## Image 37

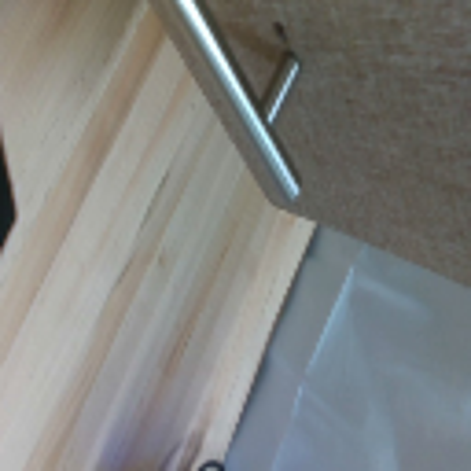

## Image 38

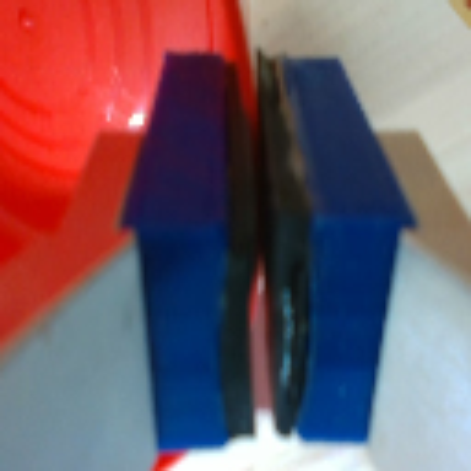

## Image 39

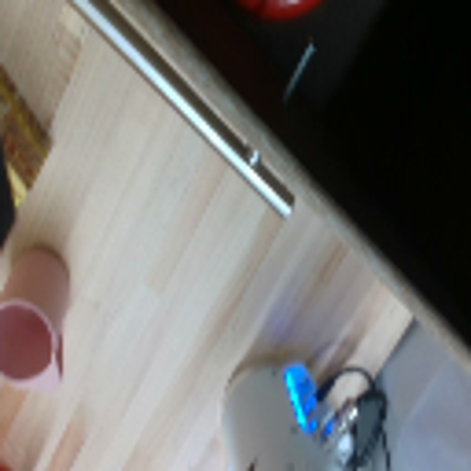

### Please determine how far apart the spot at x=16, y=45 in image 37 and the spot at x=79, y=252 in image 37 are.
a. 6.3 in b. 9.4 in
a.

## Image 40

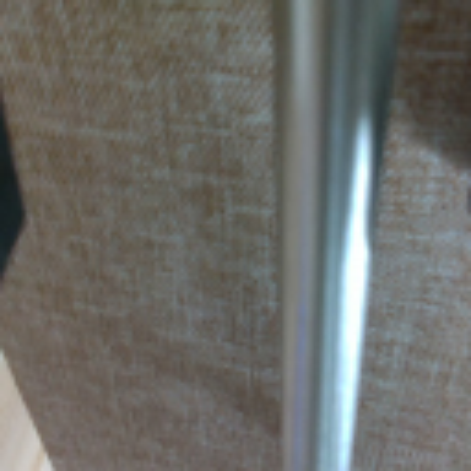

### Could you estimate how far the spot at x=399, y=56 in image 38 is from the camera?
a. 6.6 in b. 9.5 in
b.

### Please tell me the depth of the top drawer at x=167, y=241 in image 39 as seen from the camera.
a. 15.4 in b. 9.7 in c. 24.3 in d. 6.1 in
c.

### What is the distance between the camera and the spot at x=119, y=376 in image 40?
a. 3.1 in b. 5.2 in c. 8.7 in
b.

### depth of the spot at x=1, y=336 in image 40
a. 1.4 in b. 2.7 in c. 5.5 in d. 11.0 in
c.

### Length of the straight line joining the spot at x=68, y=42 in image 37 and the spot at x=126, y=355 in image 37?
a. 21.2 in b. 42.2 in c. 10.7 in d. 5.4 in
c.

